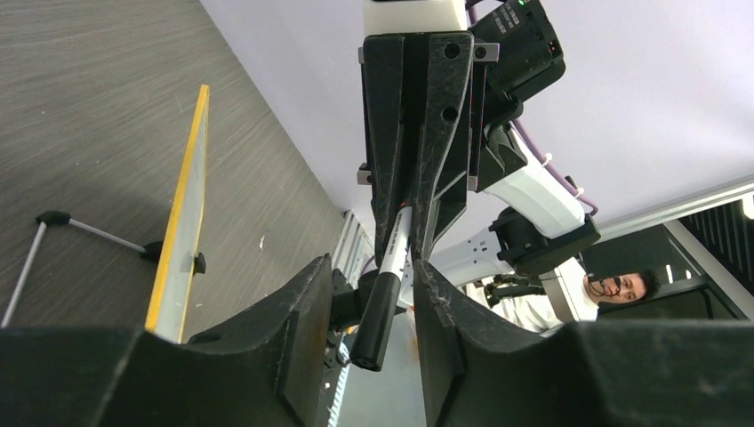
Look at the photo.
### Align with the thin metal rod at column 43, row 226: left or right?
Left.

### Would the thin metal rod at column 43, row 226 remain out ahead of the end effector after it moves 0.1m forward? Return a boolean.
True

